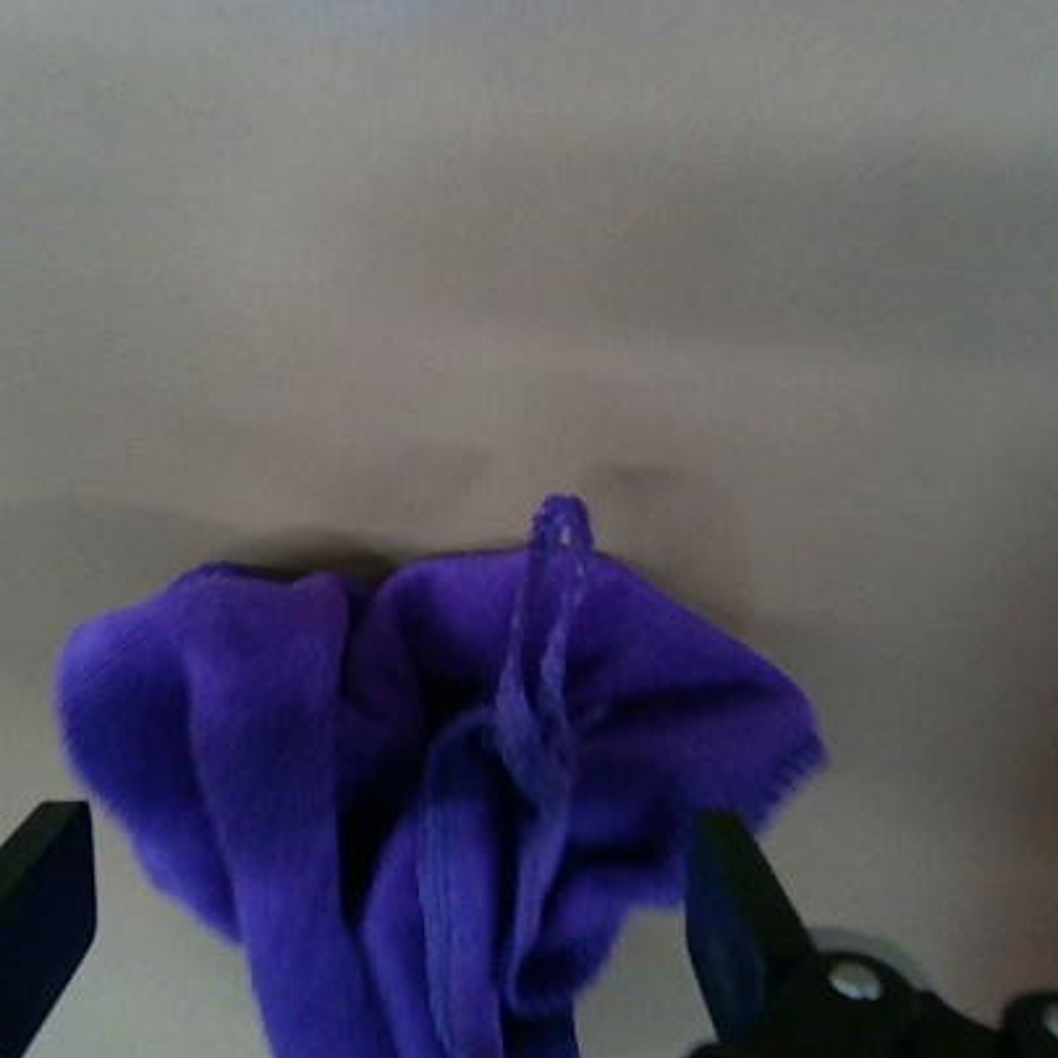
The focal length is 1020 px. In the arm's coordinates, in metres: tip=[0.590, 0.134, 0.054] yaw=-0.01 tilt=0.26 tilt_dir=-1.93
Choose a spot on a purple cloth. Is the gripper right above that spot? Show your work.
Purple cloth: pixel (417, 784)
Where the gripper would land: (419, 737)
Error right in the image: about 0.000 m
Error up in the image: about -0.008 m
Image right, in the arm's axes = (cos(yaw), sin(yaw)) = (cos(-0.01), sin(-0.01)) = (1.000, -0.010)
Image up, in the arm's axes = (-sin(yaw), cos(yaw)) = (0.010, 1.000)
Move = error right * image right + error up * image up = 0.000 * (1.000, -0.010) + (-0.008) * (0.010, 1.000) = (0.000, -0.008) m
Target = tip + move = (0.590, 0.134) + (0.000, -0.008) = (0.590, 0.126) m
Length of the move = sqrt(0.000^2 + (-0.008)^2) = 0.008 m
Lined up (within 0.02 m)? 0.008 < 0.02, so yes
